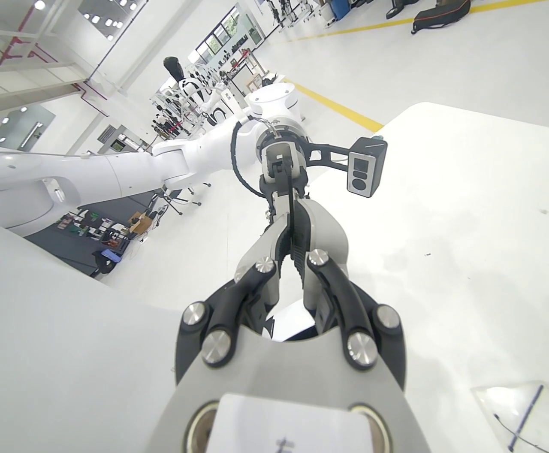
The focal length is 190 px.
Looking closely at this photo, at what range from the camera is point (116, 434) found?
204 mm

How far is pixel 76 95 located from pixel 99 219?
165.69 inches

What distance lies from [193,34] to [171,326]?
8073mm

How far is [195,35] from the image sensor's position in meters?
5.671

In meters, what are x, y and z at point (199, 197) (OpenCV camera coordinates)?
(-1.656, -0.257, 3.453)

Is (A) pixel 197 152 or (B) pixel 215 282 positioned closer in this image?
(A) pixel 197 152

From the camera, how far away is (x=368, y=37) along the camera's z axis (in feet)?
9.583

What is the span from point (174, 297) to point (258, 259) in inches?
101.60

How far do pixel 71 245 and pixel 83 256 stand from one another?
28.7 centimetres

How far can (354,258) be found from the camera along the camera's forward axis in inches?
20.50

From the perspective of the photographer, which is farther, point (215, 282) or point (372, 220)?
point (215, 282)

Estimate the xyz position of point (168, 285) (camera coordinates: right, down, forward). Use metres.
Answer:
(-1.504, 0.912, 2.346)

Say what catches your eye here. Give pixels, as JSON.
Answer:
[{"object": "black zip tie", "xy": [291, 202]}]

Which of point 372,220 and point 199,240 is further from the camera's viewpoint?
point 199,240

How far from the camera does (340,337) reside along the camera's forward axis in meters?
0.064

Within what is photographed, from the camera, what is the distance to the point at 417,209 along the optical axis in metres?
0.496

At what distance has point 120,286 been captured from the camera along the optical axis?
3.249 metres

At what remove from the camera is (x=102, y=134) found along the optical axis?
18.581ft
